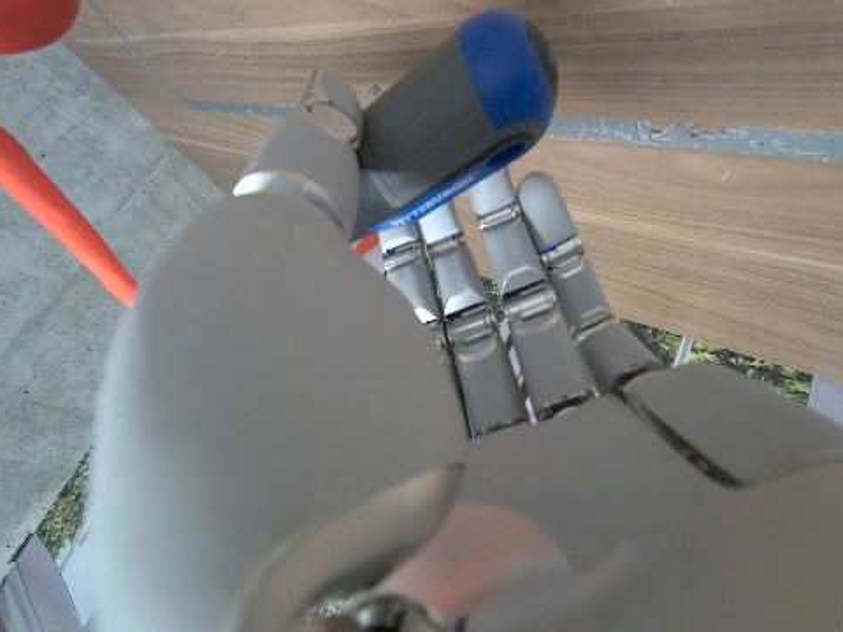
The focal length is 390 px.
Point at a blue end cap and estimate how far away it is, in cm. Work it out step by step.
Position in the image: (508, 58)
Opposite edges: (472, 84), (550, 58)
Apparent size = √((550 − 472)² + (84 − 58)²) = 82 px
Actual size ≈ 2.1 cm
Distance = focal length × actual size / apparent size = 390 × 2.1 / 82 = 10.0 cm
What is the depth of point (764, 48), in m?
0.197
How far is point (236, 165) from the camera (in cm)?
70.3
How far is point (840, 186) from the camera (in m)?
0.235
